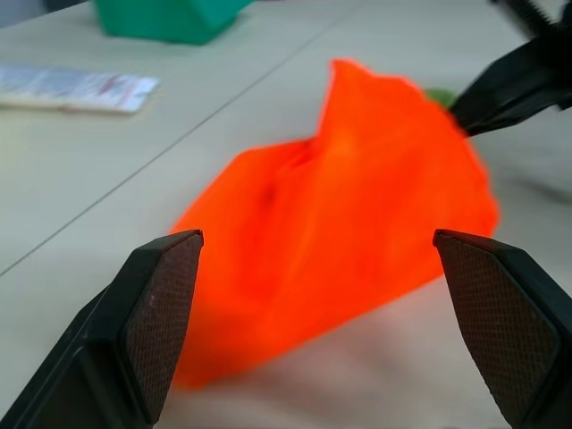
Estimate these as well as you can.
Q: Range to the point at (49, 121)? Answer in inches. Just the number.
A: 11.6
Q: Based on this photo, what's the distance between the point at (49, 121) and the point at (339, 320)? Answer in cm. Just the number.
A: 29.3
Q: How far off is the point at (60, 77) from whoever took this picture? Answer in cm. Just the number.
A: 30.3
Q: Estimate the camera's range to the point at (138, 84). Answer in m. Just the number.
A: 0.316
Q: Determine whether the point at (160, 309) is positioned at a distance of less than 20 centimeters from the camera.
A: Yes
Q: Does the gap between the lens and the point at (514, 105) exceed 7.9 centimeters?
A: Yes
